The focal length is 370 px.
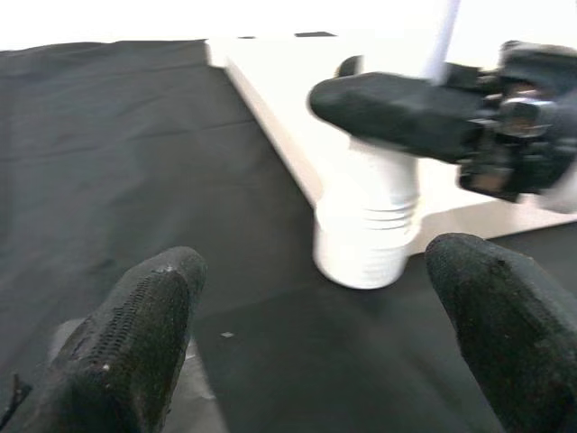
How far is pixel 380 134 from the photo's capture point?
13.4 cm

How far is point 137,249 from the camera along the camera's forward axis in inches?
9.50

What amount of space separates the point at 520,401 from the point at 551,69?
0.348 feet

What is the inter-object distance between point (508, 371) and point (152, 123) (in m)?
0.388

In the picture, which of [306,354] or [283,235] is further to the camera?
[283,235]

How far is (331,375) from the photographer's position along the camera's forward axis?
0.185 meters

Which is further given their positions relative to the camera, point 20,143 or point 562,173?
point 20,143

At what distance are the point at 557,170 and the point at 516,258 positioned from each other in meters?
0.068

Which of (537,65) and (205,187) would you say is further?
(205,187)

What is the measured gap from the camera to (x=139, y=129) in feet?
1.217

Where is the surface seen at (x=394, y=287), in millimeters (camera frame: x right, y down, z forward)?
(66, 45, 232)

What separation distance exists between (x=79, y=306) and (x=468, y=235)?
0.670ft

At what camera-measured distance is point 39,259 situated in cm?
23.1

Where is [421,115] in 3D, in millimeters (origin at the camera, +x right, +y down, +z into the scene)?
(45, -35, 125)

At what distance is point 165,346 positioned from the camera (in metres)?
0.072

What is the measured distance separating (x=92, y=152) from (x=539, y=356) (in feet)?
1.195

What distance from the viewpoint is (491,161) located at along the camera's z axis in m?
0.129

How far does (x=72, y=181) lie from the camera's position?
11.67 inches

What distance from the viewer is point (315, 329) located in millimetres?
206

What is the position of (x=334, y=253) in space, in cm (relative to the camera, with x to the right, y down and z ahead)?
(2.5, 2.2, 21.5)

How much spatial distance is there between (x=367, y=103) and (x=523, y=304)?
0.280ft

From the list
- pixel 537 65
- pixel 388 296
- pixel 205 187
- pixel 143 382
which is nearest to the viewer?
pixel 143 382

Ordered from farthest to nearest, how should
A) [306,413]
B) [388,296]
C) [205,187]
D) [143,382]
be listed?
[205,187], [388,296], [306,413], [143,382]
